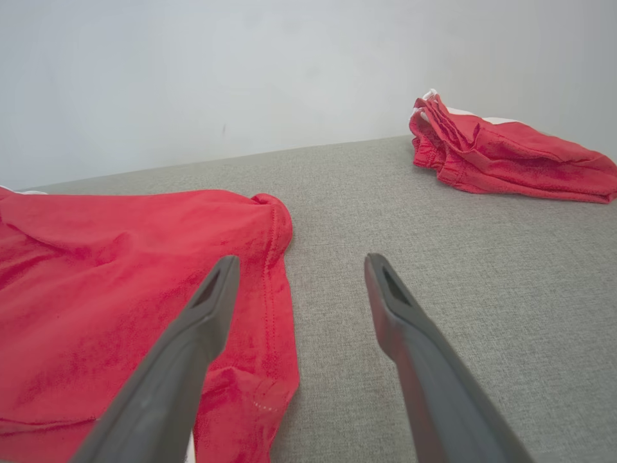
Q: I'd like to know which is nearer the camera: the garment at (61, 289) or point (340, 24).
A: The garment at (61, 289) is in front.
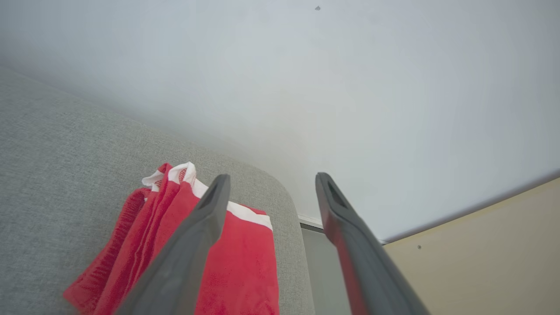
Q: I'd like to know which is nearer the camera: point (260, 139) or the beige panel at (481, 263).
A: Point (260, 139) is in front.
